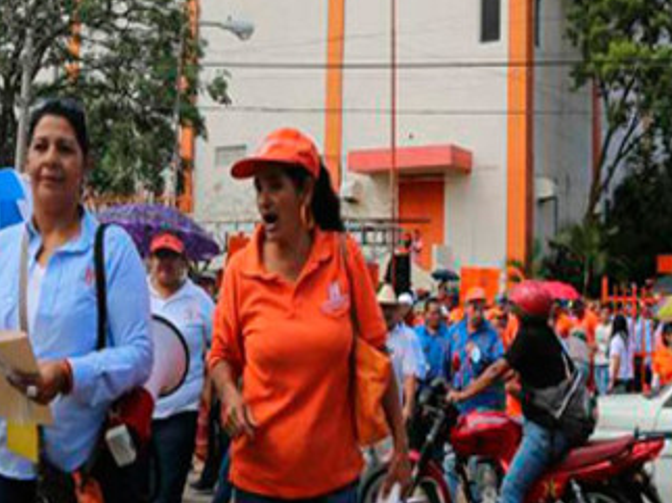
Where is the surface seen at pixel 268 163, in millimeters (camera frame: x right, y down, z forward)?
(-206, -263, 3231)

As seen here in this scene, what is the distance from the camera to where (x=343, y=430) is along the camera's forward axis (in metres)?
3.19

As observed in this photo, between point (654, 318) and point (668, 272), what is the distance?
23.8ft

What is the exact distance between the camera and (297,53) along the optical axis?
3083 centimetres

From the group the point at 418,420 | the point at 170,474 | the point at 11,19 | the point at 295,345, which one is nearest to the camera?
the point at 295,345

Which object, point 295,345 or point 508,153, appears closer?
point 295,345

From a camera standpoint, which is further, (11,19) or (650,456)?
(11,19)

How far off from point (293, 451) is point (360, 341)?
1.35 feet

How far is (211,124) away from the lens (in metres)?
32.5

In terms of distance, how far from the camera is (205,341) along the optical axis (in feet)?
22.0

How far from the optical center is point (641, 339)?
18013 millimetres

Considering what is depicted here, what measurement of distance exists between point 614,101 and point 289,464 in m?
29.2

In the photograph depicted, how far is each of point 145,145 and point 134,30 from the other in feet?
9.12

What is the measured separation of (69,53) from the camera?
1001 inches

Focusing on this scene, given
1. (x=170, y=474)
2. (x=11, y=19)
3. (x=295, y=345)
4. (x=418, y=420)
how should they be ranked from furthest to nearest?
(x=11, y=19) → (x=418, y=420) → (x=170, y=474) → (x=295, y=345)

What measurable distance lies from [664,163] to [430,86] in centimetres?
713

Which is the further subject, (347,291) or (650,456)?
(650,456)

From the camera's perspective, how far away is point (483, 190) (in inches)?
1064

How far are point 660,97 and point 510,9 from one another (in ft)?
13.9

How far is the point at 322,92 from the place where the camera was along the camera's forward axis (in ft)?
98.1

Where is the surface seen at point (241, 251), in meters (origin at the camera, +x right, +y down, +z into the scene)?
(-0.30, 0.00, 3.38)

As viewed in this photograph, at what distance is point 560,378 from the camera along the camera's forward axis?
643cm

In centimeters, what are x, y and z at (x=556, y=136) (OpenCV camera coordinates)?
(580, -304, 2875)
